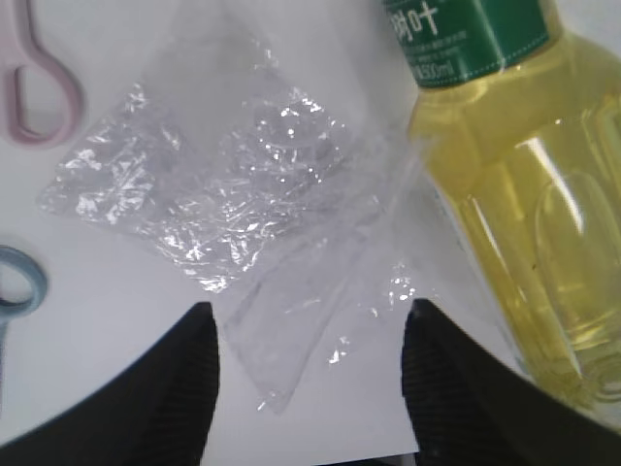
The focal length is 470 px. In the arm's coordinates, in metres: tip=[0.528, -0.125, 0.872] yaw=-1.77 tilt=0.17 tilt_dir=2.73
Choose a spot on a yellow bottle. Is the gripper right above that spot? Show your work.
Yellow bottle: at (505, 193)
Spot straight below the gripper: (311, 167)
Error right in the picture: about 0.054 m
Error up in the picture: about 0.021 m (as if seen from straight overhead; perspective puts the point's pixel below the landing spot)
Picture right, in the arm's axes = (cos(yaw), sin(yaw)) = (cos(-1.77), sin(-1.77)) = (-0.198, -0.980)
Picture up, in the arm's axes = (-sin(yaw), cos(yaw)) = (0.980, -0.198)
Move = error right * picture right + error up * picture up = 0.054 * (-0.198, -0.980) + 0.021 * (0.980, -0.198) = (0.010, -0.057) m
Goal = tip + move = (0.528, -0.125) + (0.010, -0.057) = (0.538, -0.182) m
Length of the move = sqrt(0.010^2 + (-0.057)^2) = 0.058 m
Lined up (within 0.02 m)? 0.058 >= 0.02, so no
